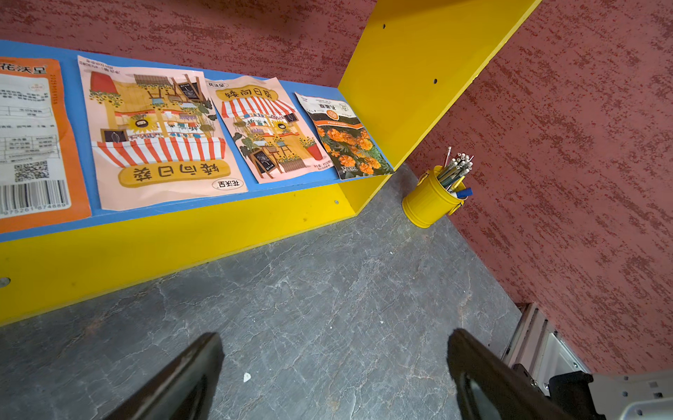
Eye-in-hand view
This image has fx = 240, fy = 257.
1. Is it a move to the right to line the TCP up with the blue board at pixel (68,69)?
nope
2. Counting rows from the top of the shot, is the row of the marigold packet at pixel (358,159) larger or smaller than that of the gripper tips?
smaller
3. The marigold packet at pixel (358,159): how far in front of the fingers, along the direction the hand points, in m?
0.286 meters
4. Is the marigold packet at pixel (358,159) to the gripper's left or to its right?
right
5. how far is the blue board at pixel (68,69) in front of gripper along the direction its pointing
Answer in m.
0.198 meters
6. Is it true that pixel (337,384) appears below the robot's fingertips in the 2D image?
yep
